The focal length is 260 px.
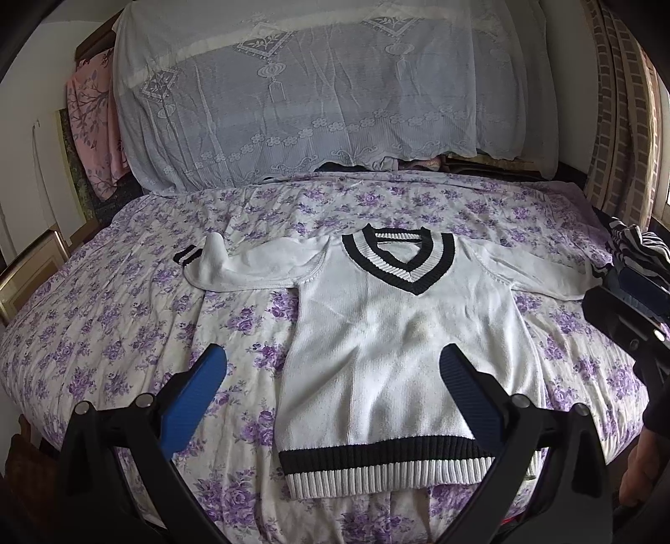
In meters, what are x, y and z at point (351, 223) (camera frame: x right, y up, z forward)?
(0.045, 0.119, 0.589)

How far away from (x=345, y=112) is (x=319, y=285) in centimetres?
69.0

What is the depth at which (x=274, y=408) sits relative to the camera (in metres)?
0.243

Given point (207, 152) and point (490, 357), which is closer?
point (490, 357)

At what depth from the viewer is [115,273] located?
48.0cm

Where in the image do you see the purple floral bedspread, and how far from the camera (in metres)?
(126,318), 0.353 metres

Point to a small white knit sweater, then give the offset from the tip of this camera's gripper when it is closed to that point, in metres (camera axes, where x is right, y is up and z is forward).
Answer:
(402,335), offset (0.089, -0.042, 0.180)

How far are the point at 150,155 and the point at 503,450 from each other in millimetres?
1262

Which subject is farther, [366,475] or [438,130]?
[438,130]

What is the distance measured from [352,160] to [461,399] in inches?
35.99

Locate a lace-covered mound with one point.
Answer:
(318,96)

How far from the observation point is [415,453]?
0.600ft

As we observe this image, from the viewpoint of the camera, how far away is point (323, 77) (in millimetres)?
692

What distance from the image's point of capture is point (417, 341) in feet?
0.944

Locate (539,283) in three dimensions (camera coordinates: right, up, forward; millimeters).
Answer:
(386, -18, 364)

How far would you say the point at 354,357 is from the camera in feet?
0.928

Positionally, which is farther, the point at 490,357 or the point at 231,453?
the point at 490,357

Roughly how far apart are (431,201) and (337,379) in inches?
22.67

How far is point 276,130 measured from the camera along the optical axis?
804 millimetres

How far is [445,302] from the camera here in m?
0.344
